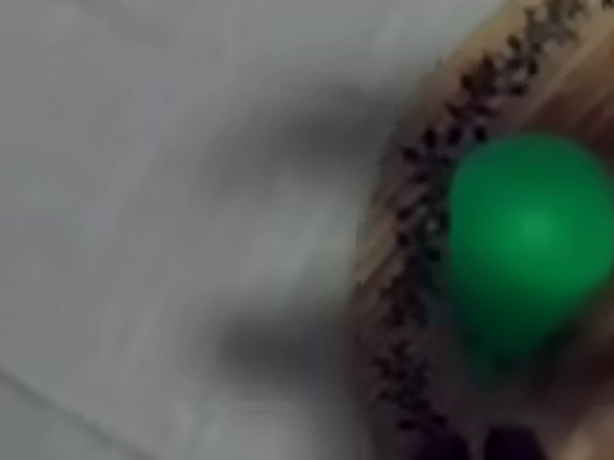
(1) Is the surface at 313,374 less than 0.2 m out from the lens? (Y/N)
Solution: N
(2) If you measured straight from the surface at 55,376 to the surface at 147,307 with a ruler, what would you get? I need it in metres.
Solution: 0.056 m
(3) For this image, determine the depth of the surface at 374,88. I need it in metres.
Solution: 0.396 m
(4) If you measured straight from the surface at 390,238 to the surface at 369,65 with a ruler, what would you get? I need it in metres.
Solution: 0.073 m
